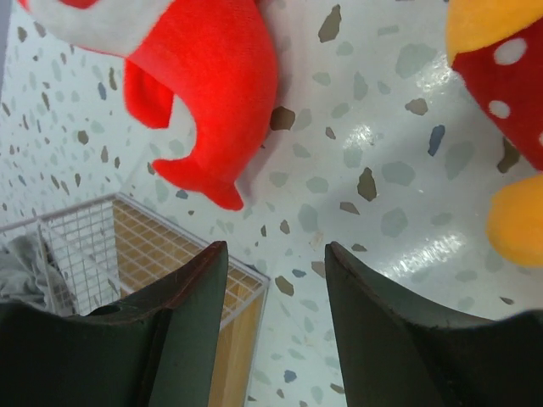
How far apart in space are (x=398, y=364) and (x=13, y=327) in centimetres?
5.9

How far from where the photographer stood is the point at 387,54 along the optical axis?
0.567ft

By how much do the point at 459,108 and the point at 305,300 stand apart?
0.169 metres

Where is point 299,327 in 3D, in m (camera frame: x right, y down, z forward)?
(0.018, 0.098, 0.273)

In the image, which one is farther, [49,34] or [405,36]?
[49,34]

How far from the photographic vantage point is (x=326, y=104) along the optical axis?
0.656 ft

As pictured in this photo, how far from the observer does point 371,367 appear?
0.259ft

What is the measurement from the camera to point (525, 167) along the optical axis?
0.515 ft

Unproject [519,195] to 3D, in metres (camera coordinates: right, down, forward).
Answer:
(0.073, -0.004, 0.100)

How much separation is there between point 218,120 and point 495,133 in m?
0.143

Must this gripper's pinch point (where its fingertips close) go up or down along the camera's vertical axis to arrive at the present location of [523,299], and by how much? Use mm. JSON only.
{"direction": "down", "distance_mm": 31}

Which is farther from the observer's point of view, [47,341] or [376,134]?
[376,134]

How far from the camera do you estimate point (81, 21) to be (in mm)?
169

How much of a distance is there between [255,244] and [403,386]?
0.688 ft

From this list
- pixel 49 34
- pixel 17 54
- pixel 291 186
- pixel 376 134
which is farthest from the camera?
pixel 17 54

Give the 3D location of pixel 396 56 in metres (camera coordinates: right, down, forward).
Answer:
(0.061, -0.079, 0.171)

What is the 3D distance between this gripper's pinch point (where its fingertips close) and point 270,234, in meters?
0.108

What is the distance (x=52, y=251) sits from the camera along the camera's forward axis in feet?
1.662

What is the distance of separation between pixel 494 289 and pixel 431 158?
0.266 feet

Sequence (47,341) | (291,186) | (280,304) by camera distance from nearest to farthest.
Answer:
(47,341) → (291,186) → (280,304)

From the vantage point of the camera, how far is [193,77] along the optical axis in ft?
0.582

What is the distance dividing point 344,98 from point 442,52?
2.12 inches

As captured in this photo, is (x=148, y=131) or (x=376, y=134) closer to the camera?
(x=376, y=134)

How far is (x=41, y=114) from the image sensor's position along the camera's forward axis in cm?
38.6

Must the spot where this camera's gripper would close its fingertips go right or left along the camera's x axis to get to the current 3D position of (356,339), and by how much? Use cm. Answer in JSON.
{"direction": "right", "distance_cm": 2.4}

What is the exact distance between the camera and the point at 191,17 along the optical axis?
159 mm

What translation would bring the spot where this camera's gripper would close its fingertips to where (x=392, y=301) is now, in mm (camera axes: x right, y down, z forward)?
(30, 5, -67)
